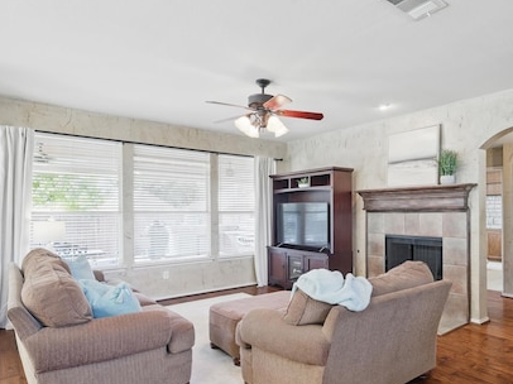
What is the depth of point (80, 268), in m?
3.84
